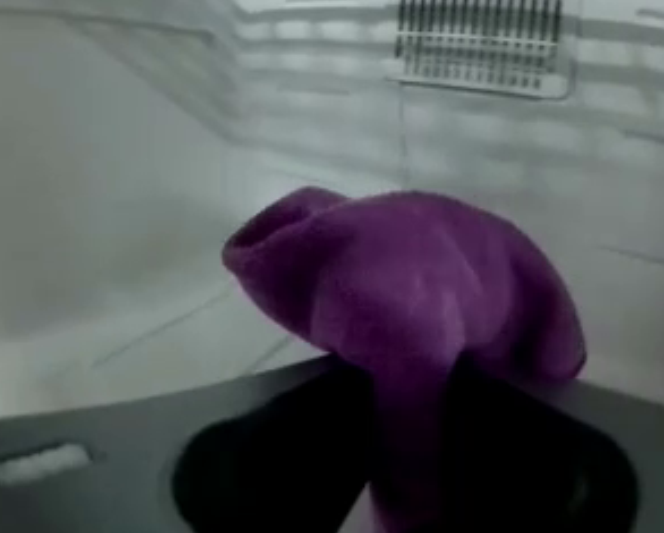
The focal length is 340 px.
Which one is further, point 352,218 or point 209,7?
point 209,7

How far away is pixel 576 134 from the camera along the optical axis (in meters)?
0.122

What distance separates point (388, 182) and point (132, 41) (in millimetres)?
173

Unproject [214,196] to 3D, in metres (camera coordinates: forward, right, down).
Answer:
(0.252, -0.089, -0.049)

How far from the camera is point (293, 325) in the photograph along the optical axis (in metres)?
0.108

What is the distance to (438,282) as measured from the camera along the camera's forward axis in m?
0.080

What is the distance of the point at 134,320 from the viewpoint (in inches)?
8.54

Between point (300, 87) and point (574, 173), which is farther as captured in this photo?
point (300, 87)

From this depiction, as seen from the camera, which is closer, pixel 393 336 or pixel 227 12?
pixel 393 336

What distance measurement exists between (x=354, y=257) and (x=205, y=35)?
0.207 metres

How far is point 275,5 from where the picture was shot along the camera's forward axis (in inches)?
7.39

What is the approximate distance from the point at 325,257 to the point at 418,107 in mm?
117

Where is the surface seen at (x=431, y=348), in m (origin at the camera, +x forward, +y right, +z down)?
(0.082, 0.024, 0.021)

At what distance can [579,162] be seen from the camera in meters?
0.126

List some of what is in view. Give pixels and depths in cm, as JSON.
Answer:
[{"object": "vent grille", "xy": [474, 41], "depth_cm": 13.4}, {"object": "purple cloth", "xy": [413, 286], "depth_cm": 8.1}]

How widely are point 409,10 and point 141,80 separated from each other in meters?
0.162

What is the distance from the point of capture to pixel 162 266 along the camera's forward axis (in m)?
0.235

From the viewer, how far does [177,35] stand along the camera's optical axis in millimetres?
183
